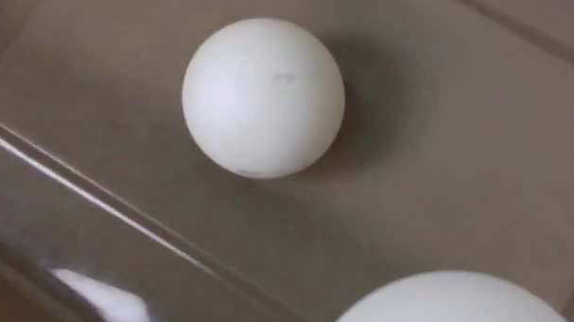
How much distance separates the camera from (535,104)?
22.2 cm

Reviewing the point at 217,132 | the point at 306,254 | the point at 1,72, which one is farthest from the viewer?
the point at 1,72

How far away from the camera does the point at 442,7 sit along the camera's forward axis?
231mm

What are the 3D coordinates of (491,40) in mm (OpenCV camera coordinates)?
(55, -33, 227)

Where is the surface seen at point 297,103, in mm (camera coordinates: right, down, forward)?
(3, -14, 208)

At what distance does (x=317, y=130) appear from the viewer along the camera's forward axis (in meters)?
0.210

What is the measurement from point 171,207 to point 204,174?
0.013 metres

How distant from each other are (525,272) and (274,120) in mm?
75

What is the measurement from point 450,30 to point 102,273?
114mm

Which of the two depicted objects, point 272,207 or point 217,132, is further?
point 272,207

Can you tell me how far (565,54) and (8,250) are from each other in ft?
0.524

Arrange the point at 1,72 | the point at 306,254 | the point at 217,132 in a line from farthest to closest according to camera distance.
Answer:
the point at 1,72 > the point at 306,254 > the point at 217,132

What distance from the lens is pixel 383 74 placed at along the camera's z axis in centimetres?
23.2

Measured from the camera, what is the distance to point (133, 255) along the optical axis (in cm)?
23.9

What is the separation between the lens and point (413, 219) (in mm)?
225

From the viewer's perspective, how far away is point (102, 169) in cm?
24.4

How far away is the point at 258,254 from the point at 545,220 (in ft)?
0.250

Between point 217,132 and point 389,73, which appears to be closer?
point 217,132

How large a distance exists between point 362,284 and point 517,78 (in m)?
0.069

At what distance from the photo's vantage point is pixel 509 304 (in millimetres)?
103

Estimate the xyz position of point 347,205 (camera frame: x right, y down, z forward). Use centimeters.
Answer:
(1.6, 1.2, 22.9)

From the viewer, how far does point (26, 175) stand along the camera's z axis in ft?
0.818

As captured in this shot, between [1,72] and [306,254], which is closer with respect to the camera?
[306,254]
